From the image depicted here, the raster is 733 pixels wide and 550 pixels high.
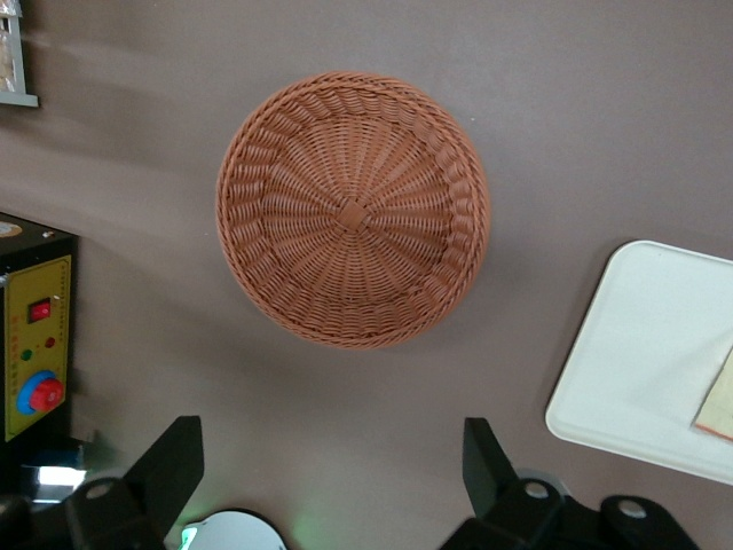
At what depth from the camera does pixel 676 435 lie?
21.68 inches

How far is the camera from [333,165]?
19.53 inches

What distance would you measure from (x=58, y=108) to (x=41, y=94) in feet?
0.079

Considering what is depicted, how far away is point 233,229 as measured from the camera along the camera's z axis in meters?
0.498

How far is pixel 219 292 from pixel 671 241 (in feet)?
1.764

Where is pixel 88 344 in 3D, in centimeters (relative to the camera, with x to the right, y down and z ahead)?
(-40.0, 9.0, 62.8)

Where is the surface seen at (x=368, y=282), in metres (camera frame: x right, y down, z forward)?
(-0.002, 0.002, 0.530)

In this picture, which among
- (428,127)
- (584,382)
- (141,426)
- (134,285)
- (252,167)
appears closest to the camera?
(428,127)

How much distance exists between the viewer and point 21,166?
0.560 meters

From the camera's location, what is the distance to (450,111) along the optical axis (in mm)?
474

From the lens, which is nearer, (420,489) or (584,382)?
(584,382)

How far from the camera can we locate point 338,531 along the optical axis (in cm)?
66.9

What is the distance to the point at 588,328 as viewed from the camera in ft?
1.713

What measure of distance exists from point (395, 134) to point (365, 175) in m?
0.054

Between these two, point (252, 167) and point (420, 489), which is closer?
point (252, 167)

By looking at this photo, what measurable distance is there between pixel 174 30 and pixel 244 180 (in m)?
0.183

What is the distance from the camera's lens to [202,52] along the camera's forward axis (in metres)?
0.490

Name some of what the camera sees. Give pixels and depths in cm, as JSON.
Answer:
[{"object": "tray", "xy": [641, 356], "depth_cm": 52.6}]
